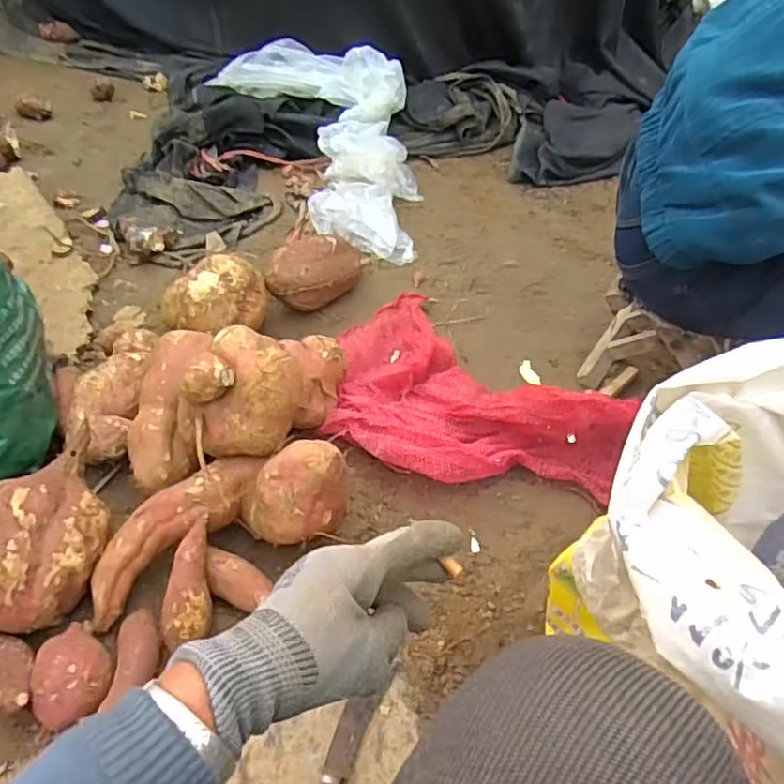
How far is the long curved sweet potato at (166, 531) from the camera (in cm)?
78.9
